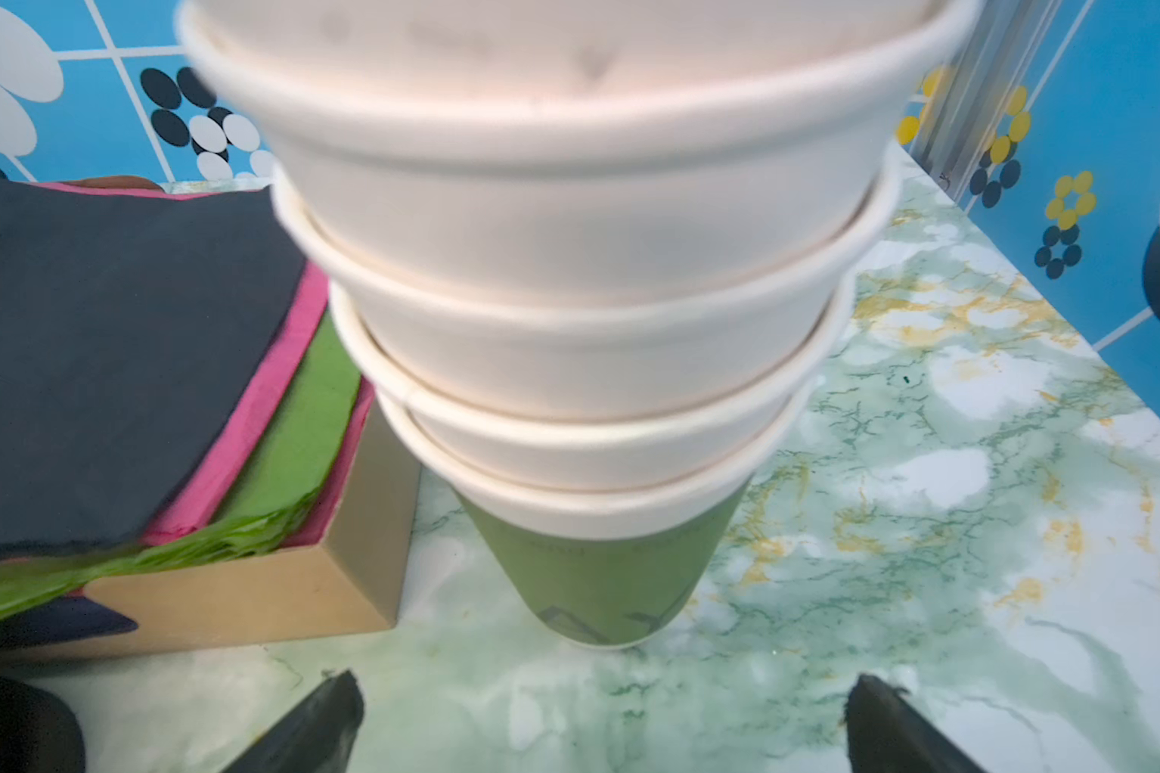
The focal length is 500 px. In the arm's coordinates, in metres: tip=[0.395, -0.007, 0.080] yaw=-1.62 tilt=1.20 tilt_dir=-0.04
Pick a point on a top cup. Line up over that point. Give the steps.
Top cup: pixel (631, 197)
Going straight down, the gripper lands at: (596, 771)
Offset right in the picture ≈ 0.004 m
Offset up in the picture ≈ 0.017 m
Picture right, in the arm's axes = (cos(yaw), sin(yaw)) = (cos(-1.62), sin(-1.62)) = (-0.049, -0.999)
Picture up, in the arm's axes = (-sin(yaw), cos(yaw)) = (0.999, -0.049)
Move = offset right · picture right + offset up · picture up = 0.004 · (-0.049, -0.999) + 0.017 · (0.999, -0.049) = (0.017, -0.005) m
Goal = tip + move = (0.395, -0.007) + (0.017, -0.005) = (0.412, -0.012) m
Distance to move = √(0.017² + (-0.005)²) = 0.018 m
Lined up to begin with (within 0.02 m)? 0.018 < 0.02, so yes
